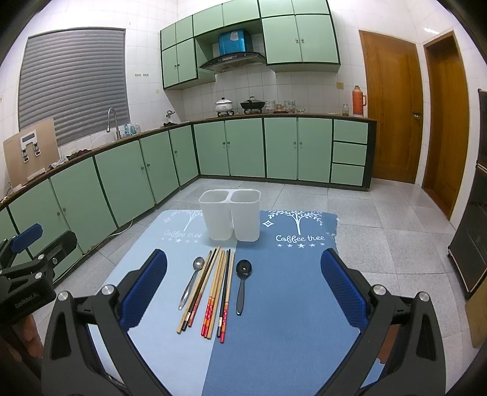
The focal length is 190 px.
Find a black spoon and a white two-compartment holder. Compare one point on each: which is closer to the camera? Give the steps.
Black spoon: at (244, 267), depth ≈ 39.3 cm
White two-compartment holder: at (229, 210), depth ≈ 45.9 cm
Depths: 39.3 < 45.9
Closer to the camera: black spoon
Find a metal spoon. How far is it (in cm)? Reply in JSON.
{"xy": [198, 261], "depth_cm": 42.6}
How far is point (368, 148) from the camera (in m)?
1.540
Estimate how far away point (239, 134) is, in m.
2.046
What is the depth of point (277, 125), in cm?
183.0
